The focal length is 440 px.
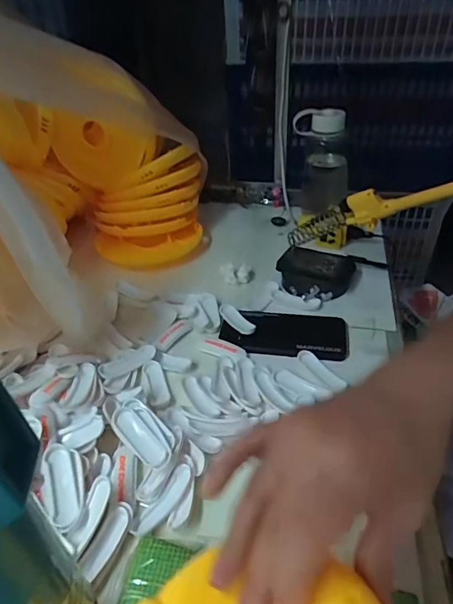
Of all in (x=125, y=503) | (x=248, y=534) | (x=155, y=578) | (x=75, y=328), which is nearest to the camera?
(x=248, y=534)

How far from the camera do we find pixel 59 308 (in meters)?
0.444

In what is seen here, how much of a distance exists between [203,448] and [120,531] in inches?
4.09

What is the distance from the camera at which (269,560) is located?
203 mm

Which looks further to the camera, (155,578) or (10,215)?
(10,215)

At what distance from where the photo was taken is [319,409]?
10.29 inches

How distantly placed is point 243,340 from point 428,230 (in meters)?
1.239

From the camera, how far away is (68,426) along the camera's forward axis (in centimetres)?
43.0

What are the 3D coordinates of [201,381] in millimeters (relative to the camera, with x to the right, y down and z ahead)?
(-28, 90, 496)

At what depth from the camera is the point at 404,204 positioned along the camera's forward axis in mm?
527

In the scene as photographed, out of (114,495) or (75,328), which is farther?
(75,328)

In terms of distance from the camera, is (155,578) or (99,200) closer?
(155,578)

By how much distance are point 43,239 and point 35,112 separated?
1.162 feet

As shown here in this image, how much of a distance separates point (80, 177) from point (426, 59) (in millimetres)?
980

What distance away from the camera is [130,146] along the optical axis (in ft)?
2.187

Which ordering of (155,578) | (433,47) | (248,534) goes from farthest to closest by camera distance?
1. (433,47)
2. (155,578)
3. (248,534)

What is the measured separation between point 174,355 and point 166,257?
240mm

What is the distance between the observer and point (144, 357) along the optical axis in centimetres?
52.6

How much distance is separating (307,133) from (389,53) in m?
0.604

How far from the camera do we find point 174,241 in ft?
2.438

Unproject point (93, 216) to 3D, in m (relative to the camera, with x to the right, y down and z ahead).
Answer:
(-0.228, -0.147, 0.745)

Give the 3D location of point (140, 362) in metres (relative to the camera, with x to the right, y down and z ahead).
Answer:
(-0.104, 0.072, 0.522)

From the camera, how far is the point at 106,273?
67.0 cm
